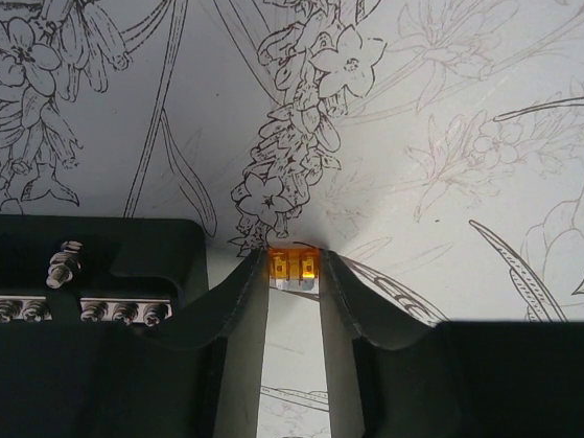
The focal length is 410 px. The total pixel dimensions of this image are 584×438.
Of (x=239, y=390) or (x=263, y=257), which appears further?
(x=263, y=257)

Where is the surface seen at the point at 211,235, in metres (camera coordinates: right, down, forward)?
(-0.029, 0.006, 0.149)

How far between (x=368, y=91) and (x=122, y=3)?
0.244 feet

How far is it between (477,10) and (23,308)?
0.548 ft

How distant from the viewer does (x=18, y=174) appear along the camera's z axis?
13.8 cm

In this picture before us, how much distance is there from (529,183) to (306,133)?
3.06 inches

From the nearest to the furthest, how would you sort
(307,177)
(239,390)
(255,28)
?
(239,390), (255,28), (307,177)

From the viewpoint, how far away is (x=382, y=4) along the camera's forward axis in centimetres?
11.1

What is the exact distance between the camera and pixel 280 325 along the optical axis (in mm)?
169

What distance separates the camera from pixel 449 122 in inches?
5.01

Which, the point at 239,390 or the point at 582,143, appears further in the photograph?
the point at 582,143

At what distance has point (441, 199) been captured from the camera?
0.460 feet

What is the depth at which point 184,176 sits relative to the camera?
13.8 cm

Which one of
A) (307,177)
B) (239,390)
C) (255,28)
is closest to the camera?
(239,390)

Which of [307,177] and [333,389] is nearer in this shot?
[333,389]

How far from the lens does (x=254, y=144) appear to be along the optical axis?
0.432 feet

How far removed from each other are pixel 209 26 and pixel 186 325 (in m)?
0.083

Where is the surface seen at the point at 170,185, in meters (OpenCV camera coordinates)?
(-0.041, -0.011, 0.139)

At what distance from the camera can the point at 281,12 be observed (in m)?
0.113

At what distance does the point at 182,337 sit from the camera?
0.072 m

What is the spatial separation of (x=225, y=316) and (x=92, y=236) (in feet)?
0.241

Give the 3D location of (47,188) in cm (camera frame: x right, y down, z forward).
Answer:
(-8.4, -1.0, 14.0)

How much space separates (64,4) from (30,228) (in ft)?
0.235
